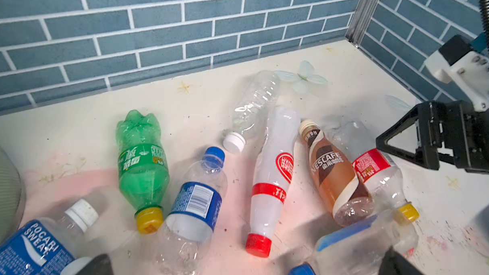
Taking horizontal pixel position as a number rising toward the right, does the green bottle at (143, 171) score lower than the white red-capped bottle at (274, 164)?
Yes.
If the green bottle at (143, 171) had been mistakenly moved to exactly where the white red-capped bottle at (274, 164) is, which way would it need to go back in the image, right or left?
Left.
